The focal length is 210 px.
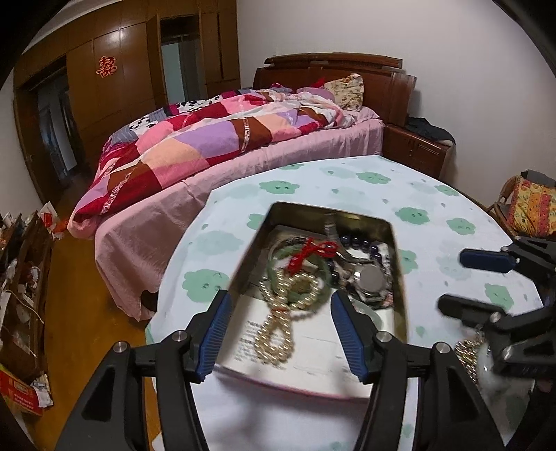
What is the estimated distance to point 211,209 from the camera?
331 millimetres

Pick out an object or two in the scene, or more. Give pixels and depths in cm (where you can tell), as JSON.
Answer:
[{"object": "table", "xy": [347, 179], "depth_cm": 37.5}, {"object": "open tin", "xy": [333, 212], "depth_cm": 24.4}, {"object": "red cord", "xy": [296, 263]}, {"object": "printed paper", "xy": [313, 350], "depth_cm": 16.4}, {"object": "pearl string", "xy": [278, 332]}]

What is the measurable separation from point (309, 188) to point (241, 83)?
11.532ft

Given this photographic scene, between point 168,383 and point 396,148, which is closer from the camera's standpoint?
point 168,383

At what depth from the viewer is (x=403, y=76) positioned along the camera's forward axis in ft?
3.605

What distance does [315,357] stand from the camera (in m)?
0.159

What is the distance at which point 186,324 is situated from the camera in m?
0.180

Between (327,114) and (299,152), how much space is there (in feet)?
1.463

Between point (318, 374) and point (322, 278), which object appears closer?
point (318, 374)

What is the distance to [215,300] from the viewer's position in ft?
0.337

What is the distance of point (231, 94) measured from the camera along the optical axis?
70.57 inches

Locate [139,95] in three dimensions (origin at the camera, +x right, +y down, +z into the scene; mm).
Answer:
(-1876, -1909, 1885)

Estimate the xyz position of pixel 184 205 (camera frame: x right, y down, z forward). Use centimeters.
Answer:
(-34.3, -11.9, 70.1)

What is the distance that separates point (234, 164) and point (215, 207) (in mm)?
542

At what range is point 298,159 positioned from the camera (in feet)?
3.184

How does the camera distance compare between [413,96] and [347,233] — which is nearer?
[347,233]

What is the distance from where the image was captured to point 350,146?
3.879 ft
